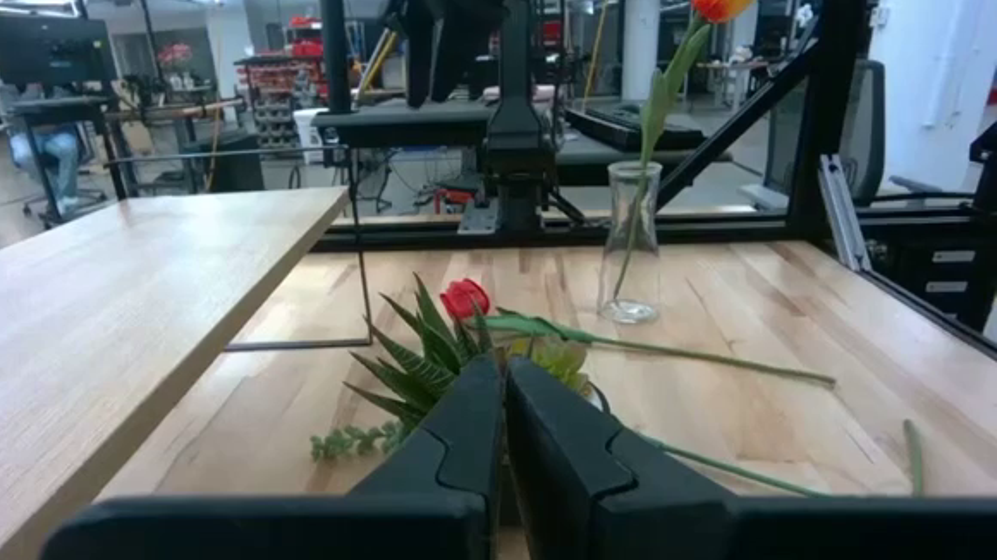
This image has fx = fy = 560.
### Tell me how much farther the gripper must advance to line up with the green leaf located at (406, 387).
The forward distance from the fingertips along the gripper's axis to the green leaf located at (406, 387) is 0.168 metres.

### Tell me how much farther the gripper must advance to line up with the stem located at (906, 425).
The forward distance from the fingertips along the gripper's axis to the stem located at (906, 425) is 0.232 metres.

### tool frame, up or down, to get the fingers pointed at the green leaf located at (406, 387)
In the gripper frame, pointing straight at the green leaf located at (406, 387) requires the gripper to move down.

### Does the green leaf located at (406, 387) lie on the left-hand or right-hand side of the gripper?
To grasp the green leaf located at (406, 387), the jaws have to slide left.

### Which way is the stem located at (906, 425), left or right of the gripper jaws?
Aligning the TCP with the stem located at (906, 425) requires a shift to the right.

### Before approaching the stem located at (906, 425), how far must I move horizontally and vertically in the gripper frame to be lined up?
To center the stem located at (906, 425) on the tool axis, the gripper moves 0.307 metres to the right and 0.169 metres down.

